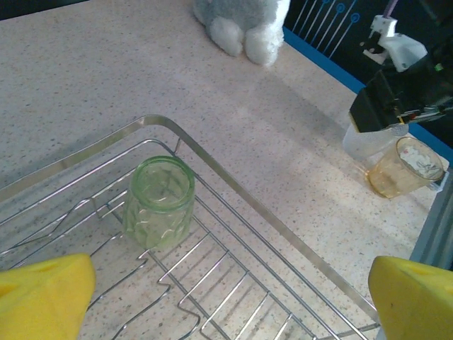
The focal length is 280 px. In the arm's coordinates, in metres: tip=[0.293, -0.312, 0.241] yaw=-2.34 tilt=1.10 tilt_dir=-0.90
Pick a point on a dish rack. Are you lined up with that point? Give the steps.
Dish rack: at (233, 282)
Where the gripper would land if lowered straight down: (173, 328)
Gap right in the image ≈ 0.062 m
Gap up in the image ≈ 0.048 m
Image right, in the arm's axes = (cos(yaw), sin(yaw)) = (cos(-2.34), sin(-2.34)) = (-0.696, -0.718)
Image up, in the arm's axes = (-sin(yaw), cos(yaw)) = (0.718, -0.696)
Move = gap right × image right + gap up × image up = 0.062 × (-0.696, -0.718) + 0.048 × (0.718, -0.696) = (-0.009, -0.078) m
Goal = tip + move = (0.293, -0.312) + (-0.009, -0.078) = (0.284, -0.390) m
Length of the move = √((-0.009)² + (-0.078)²) = 0.079 m
Lined up (within 0.02 m)? 0.079 ≥ 0.02, so no
